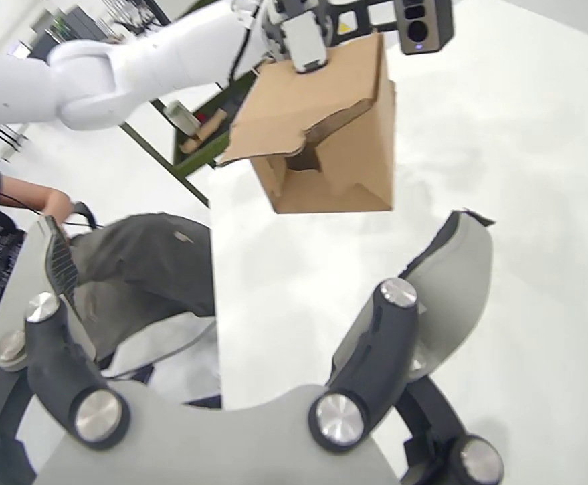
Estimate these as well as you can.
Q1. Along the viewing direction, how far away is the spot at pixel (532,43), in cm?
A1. about 41.6 cm

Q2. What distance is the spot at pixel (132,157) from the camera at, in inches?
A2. about 84.5 in

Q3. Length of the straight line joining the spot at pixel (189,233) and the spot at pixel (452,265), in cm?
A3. about 72.4 cm

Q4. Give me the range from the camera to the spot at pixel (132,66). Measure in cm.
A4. about 35.7 cm

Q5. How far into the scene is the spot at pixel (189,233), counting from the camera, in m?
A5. about 0.750 m

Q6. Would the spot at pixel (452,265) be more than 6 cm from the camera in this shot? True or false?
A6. true

